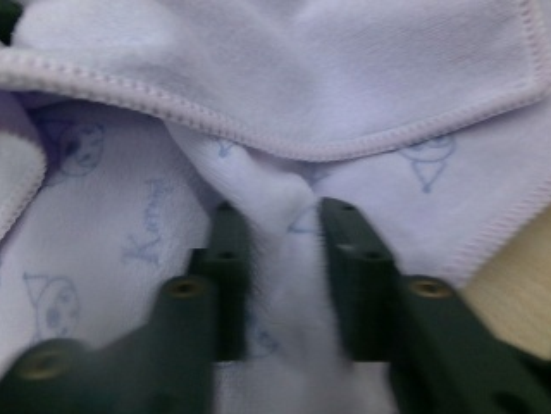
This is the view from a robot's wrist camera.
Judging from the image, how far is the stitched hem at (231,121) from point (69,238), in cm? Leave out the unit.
5.6
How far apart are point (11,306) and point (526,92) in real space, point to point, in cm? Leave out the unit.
14.8
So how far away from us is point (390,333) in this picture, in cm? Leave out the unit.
7.5
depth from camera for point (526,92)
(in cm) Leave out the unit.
10.0
